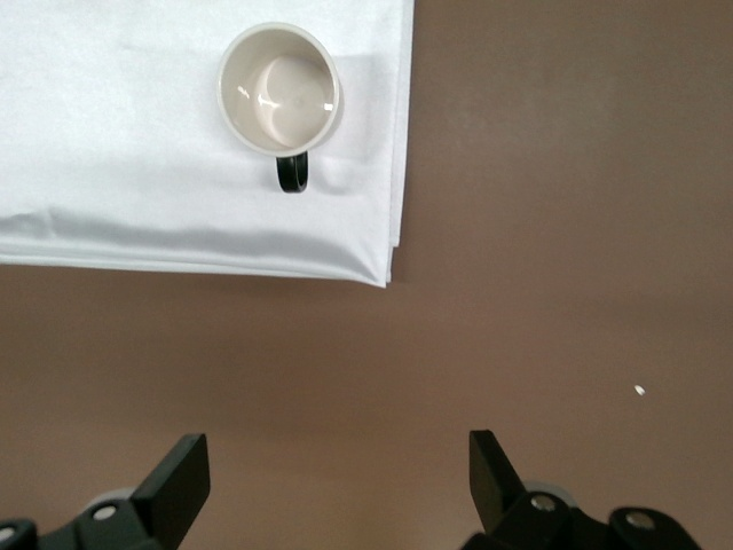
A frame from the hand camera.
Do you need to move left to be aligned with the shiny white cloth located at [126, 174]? yes
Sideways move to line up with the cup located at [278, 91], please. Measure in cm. 7.1 centimeters to the left
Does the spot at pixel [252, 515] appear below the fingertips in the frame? yes
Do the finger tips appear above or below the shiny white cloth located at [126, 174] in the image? below
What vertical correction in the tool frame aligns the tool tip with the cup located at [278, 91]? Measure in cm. 20.3 centimeters up
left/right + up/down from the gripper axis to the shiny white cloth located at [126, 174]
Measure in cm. 22.7 centimeters to the left, 12.8 centimeters up
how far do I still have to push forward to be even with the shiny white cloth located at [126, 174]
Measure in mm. 291 millimeters
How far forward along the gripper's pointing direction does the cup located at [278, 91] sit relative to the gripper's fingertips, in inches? 10.8 inches
